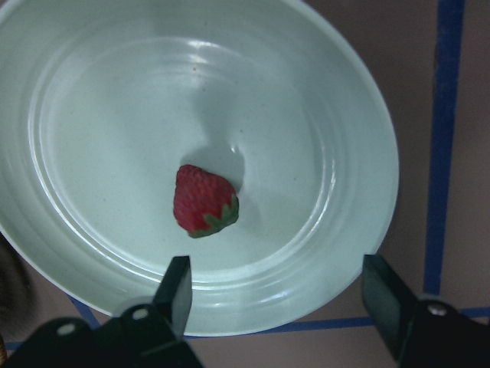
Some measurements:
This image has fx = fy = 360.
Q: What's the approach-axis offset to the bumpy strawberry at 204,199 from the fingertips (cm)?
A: 1.7 cm
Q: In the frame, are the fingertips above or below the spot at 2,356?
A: Above
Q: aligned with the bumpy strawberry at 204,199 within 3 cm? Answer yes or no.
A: No
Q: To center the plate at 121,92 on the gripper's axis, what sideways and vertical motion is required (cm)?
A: 7.1 cm left, 7.7 cm up
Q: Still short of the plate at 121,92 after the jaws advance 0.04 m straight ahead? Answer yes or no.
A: No
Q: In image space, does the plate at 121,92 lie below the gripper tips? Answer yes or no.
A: No
